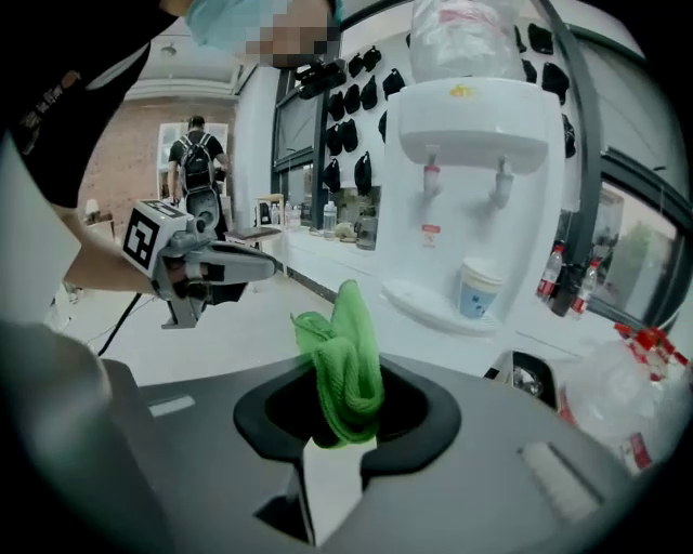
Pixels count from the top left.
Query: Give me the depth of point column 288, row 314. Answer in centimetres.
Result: 93.4
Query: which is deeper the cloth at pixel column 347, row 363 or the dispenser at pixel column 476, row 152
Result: dispenser
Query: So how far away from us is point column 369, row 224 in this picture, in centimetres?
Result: 82.0
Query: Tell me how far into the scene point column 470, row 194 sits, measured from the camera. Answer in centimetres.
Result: 21.5
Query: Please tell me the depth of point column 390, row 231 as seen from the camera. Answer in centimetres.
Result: 30.7
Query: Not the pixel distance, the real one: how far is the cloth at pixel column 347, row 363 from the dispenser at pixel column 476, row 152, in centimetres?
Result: 32.1
